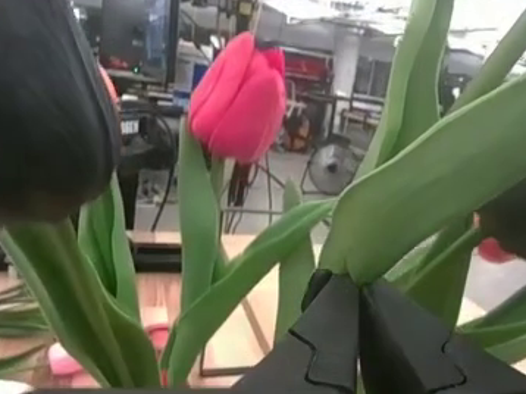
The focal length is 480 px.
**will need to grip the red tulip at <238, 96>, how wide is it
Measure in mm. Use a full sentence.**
Edge to edge, the red tulip at <238, 96> spans 35 mm.

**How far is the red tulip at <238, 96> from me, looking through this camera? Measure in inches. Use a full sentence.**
The z-distance from the camera to the red tulip at <238, 96> is 7.0 in.

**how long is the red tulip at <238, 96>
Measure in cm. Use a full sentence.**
The true length of the red tulip at <238, 96>, not its pixel size, is 4.9 cm.

